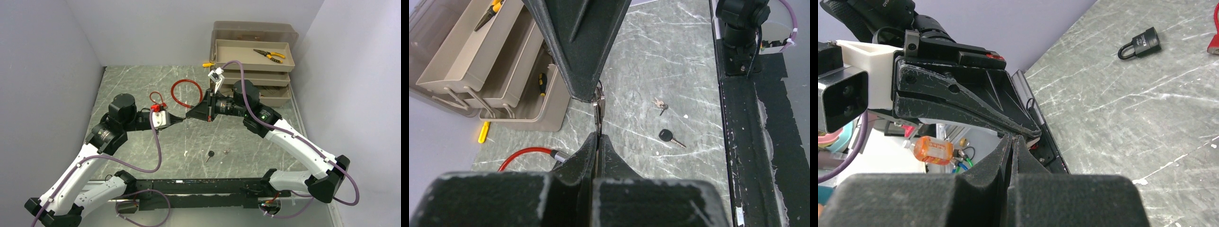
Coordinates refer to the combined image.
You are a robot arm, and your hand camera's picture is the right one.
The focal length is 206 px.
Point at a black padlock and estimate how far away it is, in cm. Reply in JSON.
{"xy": [1141, 43], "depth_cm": 46.1}
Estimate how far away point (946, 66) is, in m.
0.17
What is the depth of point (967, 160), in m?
0.80
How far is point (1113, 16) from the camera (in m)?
0.58
